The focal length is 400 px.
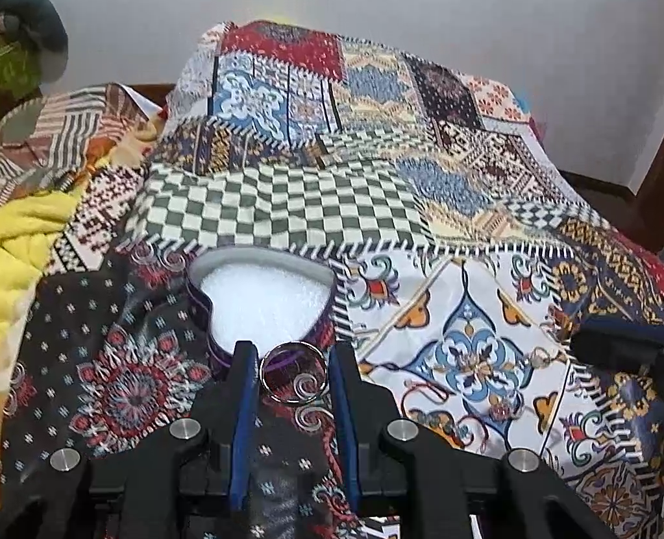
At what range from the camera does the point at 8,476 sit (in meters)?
0.173

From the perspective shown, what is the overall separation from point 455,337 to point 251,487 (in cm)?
18.2

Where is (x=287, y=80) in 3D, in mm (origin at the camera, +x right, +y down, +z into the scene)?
(-72, -330, 637)

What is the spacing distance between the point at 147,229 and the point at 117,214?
6.6 centimetres

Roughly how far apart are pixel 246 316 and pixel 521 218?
15.48 inches

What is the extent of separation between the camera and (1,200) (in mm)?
520

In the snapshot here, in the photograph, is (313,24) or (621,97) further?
(621,97)

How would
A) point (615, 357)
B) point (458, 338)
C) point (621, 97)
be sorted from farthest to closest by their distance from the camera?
point (621, 97), point (458, 338), point (615, 357)

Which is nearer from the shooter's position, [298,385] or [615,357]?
[615,357]

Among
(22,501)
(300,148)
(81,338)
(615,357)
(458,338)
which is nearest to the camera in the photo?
(22,501)

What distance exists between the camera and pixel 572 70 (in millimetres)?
1441

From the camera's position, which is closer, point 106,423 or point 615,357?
point 615,357

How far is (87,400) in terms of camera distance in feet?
0.719

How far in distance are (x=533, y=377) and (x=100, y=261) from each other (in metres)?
0.348

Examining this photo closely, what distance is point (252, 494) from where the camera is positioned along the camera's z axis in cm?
17.7

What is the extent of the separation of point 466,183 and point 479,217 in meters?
0.098

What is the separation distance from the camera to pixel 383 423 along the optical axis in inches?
3.40

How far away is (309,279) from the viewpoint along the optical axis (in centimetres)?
26.6

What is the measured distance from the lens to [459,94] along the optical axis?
0.756m

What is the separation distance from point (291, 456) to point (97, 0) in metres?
1.678

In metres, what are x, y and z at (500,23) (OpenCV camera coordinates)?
(0.717, -0.989, 1.304)

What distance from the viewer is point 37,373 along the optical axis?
0.221m

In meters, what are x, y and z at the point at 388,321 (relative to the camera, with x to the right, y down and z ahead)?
(0.041, 0.038, 0.287)
